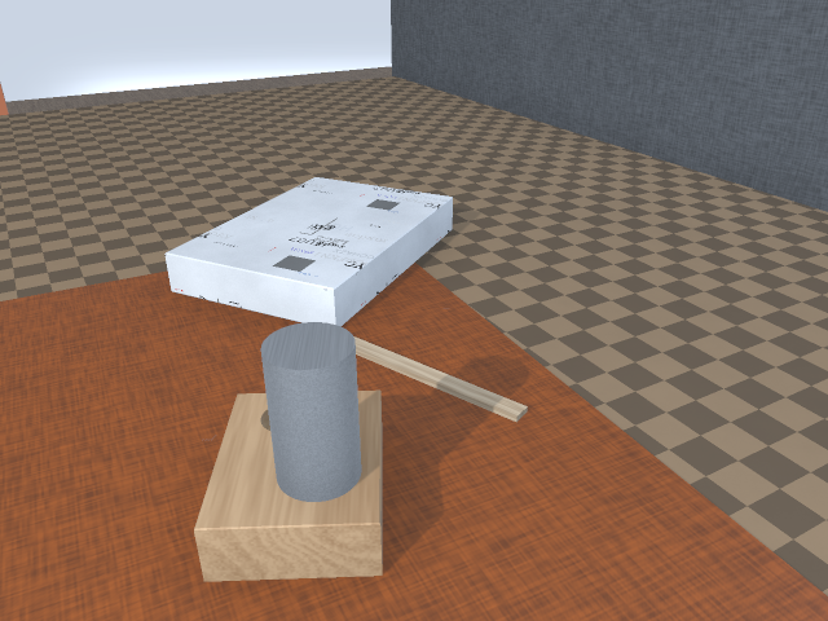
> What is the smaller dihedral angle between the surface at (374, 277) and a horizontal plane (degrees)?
90
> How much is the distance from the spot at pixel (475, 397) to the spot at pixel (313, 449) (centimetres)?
12
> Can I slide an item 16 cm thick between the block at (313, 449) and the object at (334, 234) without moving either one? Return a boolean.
False
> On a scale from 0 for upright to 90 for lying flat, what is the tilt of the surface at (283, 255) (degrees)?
90
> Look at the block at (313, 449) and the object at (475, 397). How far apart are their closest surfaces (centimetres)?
5
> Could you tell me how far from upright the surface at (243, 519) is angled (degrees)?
90
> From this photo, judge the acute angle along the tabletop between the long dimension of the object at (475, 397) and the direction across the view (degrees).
38
